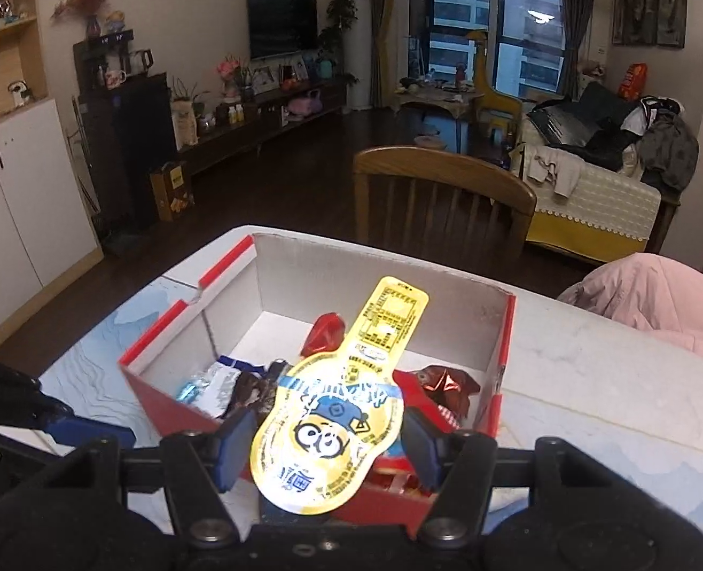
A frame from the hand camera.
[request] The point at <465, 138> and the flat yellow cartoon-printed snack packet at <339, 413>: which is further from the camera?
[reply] The point at <465, 138>.
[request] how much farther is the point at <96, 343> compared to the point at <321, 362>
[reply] About 0.283 m.
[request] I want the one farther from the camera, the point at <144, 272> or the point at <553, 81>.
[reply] The point at <553, 81>.
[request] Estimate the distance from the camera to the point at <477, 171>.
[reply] About 0.889 m.
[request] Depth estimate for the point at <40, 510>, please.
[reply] About 0.044 m.
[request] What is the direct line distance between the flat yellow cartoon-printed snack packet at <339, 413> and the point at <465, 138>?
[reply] About 4.092 m.
